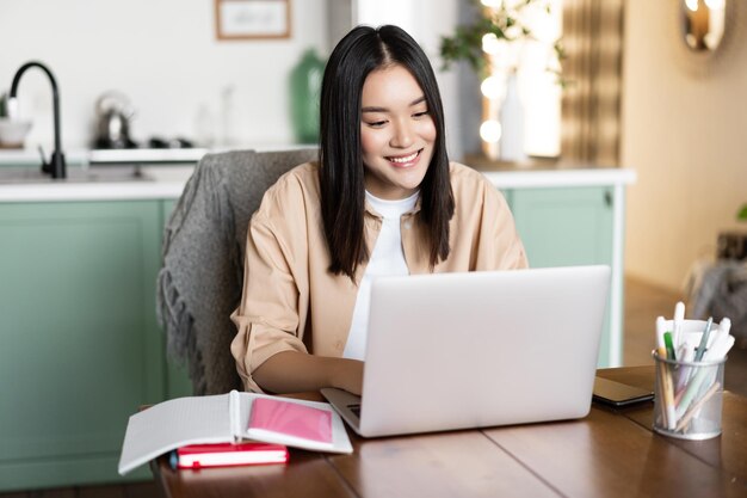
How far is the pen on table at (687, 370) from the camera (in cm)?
132.4
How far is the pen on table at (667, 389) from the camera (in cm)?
133.9
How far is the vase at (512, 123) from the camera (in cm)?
369.5
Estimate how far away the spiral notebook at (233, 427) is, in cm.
129.6
